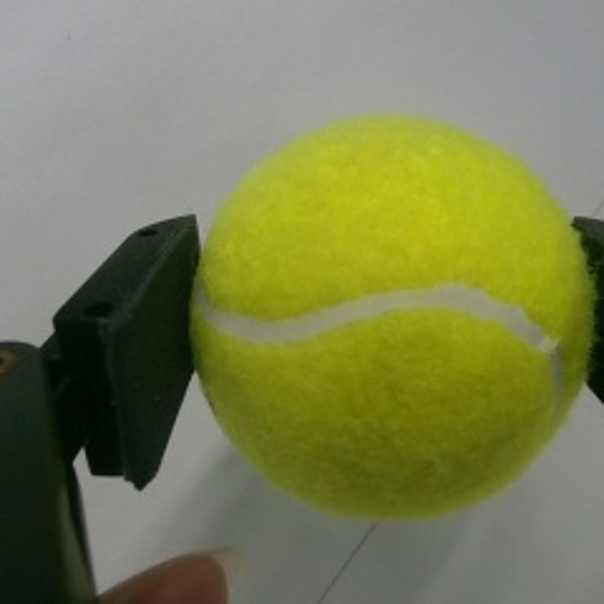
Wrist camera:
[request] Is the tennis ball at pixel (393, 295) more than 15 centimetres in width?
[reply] nope
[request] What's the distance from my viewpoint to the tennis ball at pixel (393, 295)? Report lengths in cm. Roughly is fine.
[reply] 8 centimetres from the camera.
